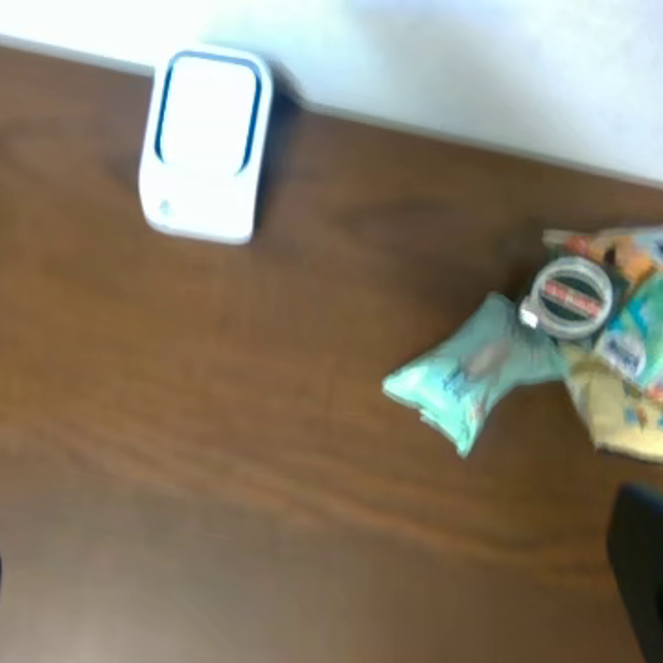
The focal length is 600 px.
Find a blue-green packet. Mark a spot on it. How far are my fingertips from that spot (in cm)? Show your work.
Where the fingertips would meet: pixel (286, 548), depth ≈ 9.5 cm
Blue-green packet: pixel (500, 356), depth ≈ 44.1 cm
Forward = object depth - fingertip depth = 44.1 - 9.5 = 34.6 cm
Right of the fingertips ≈ 15.7 cm
Down from the fingertips ≈ -1.5 cm
Total distance = √(forward² + right² + down²) = √(34.6² + 15.7² + (-1.5)²) = 38.0 cm
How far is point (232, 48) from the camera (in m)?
0.491
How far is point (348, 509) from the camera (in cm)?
43.6
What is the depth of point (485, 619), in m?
0.418
